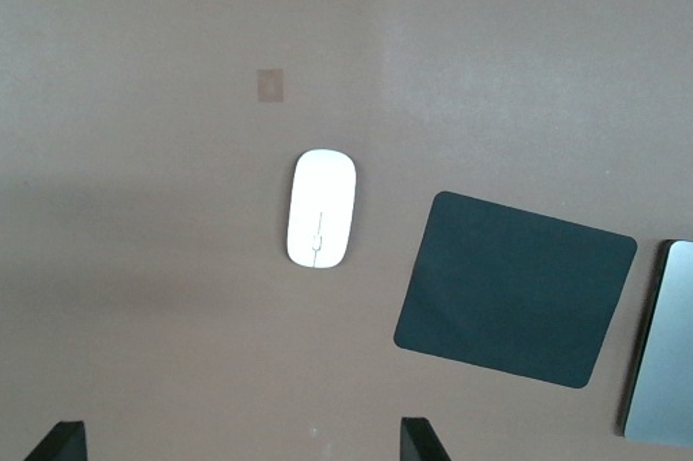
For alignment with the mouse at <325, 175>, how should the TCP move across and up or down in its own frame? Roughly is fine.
You'd move 5 centimetres to the right and 8 centimetres up.
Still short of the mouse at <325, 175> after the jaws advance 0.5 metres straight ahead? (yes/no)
no
